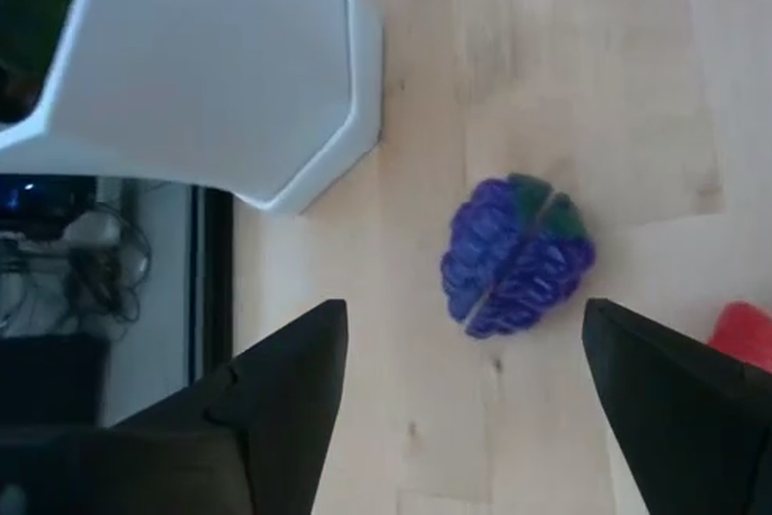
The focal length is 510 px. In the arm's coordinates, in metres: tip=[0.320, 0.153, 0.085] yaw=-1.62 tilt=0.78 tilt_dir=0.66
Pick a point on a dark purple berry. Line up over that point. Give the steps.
Dark purple berry: pixel (517, 257)
Where the gripper would land: (590, 335)
Gap right in the image ≈ -0.009 m
Gap up in the image ≈ 0.024 m
Image right, in the arm's axes = (cos(yaw), sin(yaw)) = (cos(-1.62), sin(-1.62)) = (-0.049, -0.999)
Image up, in the arm's axes = (-sin(yaw), cos(yaw)) = (0.999, -0.049)
Move = gap right × image right + gap up × image up = -0.009 × (-0.049, -0.999) + 0.024 × (0.999, -0.049) = (0.024, 0.008) m
Goal = tip + move = (0.320, 0.153) + (0.024, 0.008) = (0.344, 0.161) m
Length of the move = √(0.024² + 0.008²) = 0.025 m
Lined up to begin with (within 0.02 m)? 0.025 ≥ 0.02, so no
